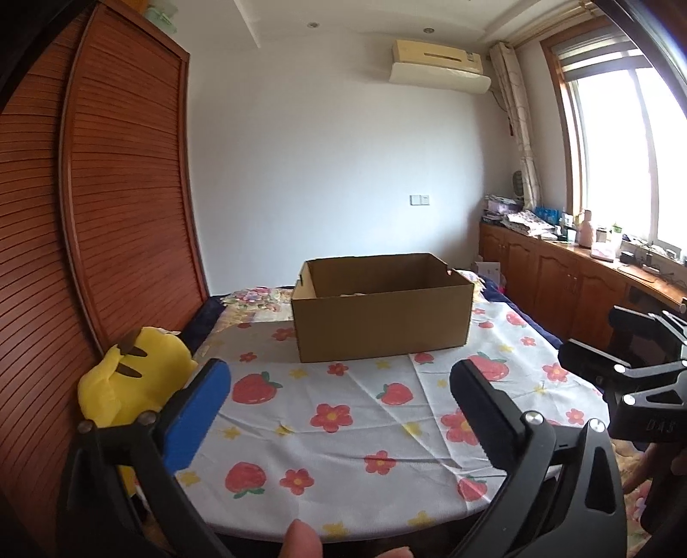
### Is it the case that the strawberry-and-flower cloth near column 344, row 420 lies farther from the camera than the yellow plush toy near column 133, row 377?
no

### Which object, the spot at pixel column 541, row 178 or the open brown cardboard box near column 381, row 318, has more distance to the camera?
spot at pixel column 541, row 178

### Please estimate how far the yellow plush toy near column 133, row 377 lies from the strawberry-and-flower cloth near column 344, row 420. I need it in centimeters. Number only.
52.2

### Depth-wise, the spot at pixel column 143, row 404 or the spot at pixel column 379, row 207: which comes first?
spot at pixel column 143, row 404

